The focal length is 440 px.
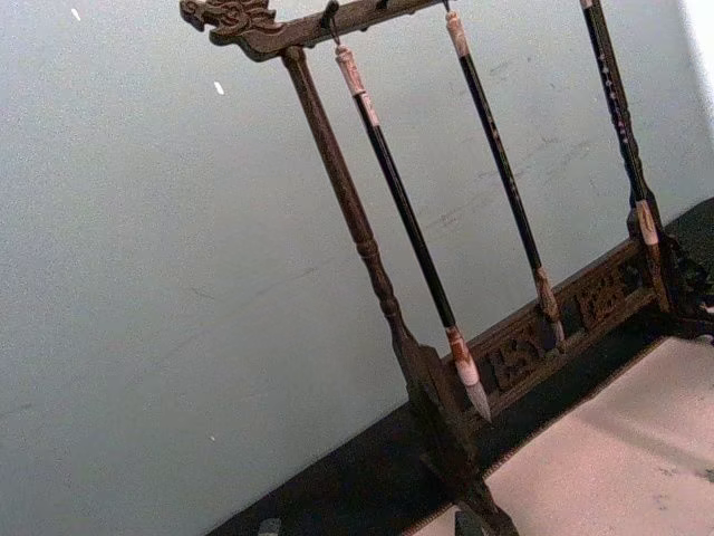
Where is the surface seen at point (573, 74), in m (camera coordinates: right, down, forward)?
(0.235, -0.204, 0.476)

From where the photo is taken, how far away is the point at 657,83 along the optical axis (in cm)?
51.8

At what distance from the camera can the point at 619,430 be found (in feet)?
1.025

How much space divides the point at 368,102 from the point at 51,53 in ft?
0.817

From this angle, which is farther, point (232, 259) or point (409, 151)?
point (409, 151)

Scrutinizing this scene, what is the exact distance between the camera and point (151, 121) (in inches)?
13.53

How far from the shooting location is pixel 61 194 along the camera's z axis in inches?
12.92

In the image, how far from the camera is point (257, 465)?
0.397 meters

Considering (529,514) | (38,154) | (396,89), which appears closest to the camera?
(529,514)

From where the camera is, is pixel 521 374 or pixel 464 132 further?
pixel 464 132

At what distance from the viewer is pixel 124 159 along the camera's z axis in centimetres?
34.0

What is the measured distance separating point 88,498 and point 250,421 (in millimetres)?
138

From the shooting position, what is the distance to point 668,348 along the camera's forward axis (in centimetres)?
35.5

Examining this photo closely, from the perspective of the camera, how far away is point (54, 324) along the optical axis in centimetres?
33.4

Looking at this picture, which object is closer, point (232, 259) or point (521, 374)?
point (521, 374)

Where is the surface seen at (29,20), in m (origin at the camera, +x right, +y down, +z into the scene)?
(-0.235, -0.172, 0.312)

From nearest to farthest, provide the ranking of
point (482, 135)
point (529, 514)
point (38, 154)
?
point (529, 514)
point (38, 154)
point (482, 135)

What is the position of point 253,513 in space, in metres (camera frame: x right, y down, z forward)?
(-0.086, 0.205, 0.356)

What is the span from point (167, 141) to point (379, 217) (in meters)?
0.192

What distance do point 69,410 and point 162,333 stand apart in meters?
0.090

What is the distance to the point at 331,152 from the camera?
24.2cm

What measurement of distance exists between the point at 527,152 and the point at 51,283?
17.82 inches

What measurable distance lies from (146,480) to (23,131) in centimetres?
29.1
